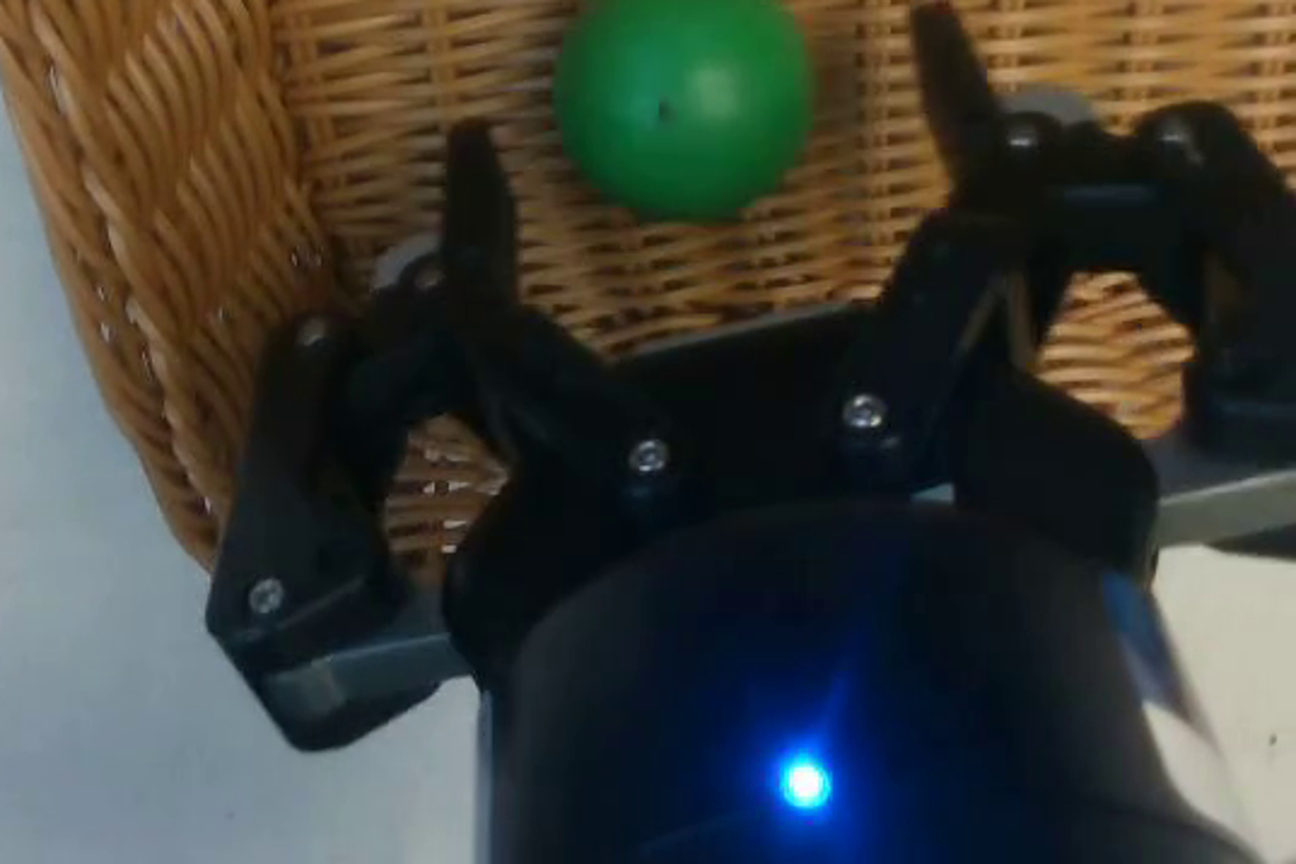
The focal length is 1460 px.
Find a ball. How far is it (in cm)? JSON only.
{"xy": [684, 88], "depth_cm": 24.9}
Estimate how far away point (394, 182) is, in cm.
28.4
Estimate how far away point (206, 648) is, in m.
0.363
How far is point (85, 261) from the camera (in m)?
0.237
